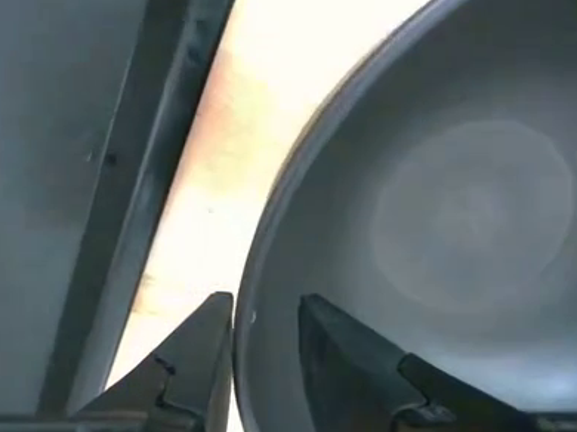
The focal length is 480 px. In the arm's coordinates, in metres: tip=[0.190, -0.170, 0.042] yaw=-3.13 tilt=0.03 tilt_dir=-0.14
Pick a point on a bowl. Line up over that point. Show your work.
Bowl: pixel (469, 209)
Going straight down, the gripper lands at: (269, 244)
Offset right in the picture ≈ 0.059 m
Offset up in the picture ≈ 0.014 m
Picture right, in the arm's axes = (cos(yaw), sin(yaw)) = (cos(-3.13), sin(-3.13)) = (-1.000, -0.012)
Picture up, in the arm's axes = (-sin(yaw), cos(yaw)) = (0.012, -1.000)
Move = offset right · picture right + offset up · picture up = 0.059 · (-1.000, -0.012) + 0.014 · (0.012, -1.000) = (-0.059, -0.015) m
Target = tip + move = (0.190, -0.170) + (-0.059, -0.015) = (0.131, -0.185) m
Distance to move = √((-0.059)² + (-0.015)²) = 0.061 m
Already lined up (within 0.02 m)? 0.061 ≥ 0.02, so no
